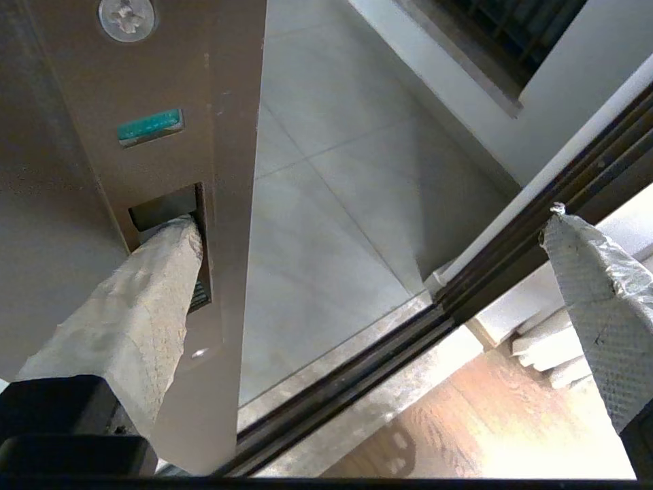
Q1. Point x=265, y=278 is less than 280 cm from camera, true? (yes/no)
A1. Yes

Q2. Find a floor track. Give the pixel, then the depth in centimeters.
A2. x=335, y=395, 113.7 cm

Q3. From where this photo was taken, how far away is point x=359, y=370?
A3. 117.7 cm

